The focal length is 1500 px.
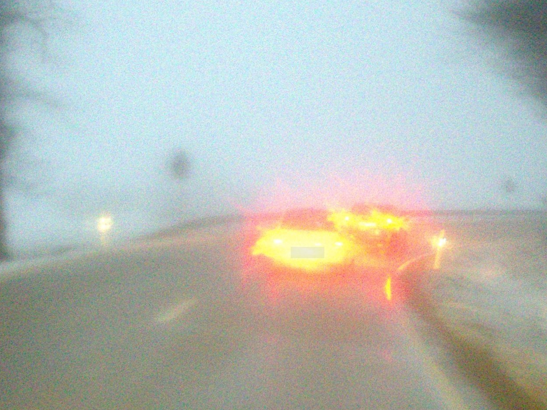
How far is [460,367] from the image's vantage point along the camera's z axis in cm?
1446

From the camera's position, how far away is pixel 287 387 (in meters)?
12.4

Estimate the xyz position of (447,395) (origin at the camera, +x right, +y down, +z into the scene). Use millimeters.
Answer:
(1424, 1555, 12236)

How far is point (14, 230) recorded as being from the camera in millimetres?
37198

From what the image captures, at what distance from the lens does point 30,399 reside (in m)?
11.1

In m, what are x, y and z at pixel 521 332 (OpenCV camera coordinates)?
(3.18, 1.62, 19.15)

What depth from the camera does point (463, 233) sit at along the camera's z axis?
36.2m

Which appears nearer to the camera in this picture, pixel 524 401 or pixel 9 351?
pixel 524 401

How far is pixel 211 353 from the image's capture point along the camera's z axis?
1469 cm

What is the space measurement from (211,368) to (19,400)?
9.61ft

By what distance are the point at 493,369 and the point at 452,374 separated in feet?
1.84

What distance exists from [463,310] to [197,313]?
4.36 meters

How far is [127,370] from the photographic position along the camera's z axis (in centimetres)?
1321

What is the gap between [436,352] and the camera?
52.0 ft

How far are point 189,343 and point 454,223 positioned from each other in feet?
69.4

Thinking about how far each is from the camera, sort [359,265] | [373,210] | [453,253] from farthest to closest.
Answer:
[373,210]
[453,253]
[359,265]

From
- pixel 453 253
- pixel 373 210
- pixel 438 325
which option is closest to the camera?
pixel 438 325

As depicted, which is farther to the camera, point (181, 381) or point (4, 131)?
point (4, 131)

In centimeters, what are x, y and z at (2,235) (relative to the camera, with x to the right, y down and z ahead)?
(-672, 74, 3710)

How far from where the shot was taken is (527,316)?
21.9m

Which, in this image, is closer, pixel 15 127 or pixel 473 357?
pixel 473 357

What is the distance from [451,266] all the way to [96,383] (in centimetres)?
2489

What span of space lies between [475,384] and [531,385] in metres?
0.73
